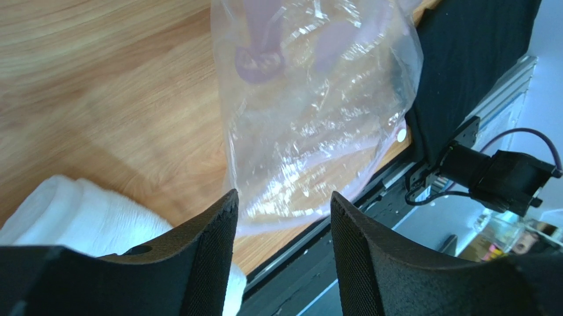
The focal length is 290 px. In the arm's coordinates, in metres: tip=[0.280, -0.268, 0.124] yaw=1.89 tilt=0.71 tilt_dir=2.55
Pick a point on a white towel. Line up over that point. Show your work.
White towel: pixel (75, 215)
Spot straight below the gripper: (207, 131)
Offset right in the picture ≈ -0.094 m
Offset up in the picture ≈ -0.010 m
Picture right, in the arm's axes = (cos(yaw), sin(yaw)) = (cos(1.89), sin(1.89)) = (-0.314, 0.949)
Picture up, in the arm's axes = (-sin(yaw), cos(yaw)) = (-0.949, -0.314)
Move = offset right × picture right + offset up × picture up = -0.094 × (-0.314, 0.949) + (-0.010) × (-0.949, -0.314) = (0.039, -0.086) m
Goal = tip + move = (0.280, -0.268) + (0.039, -0.086) = (0.319, -0.354) m
Length of the move = √(0.039² + (-0.086)²) = 0.094 m
Lined up before the move (within 0.02 m)? 0.094 ≥ 0.02, so no
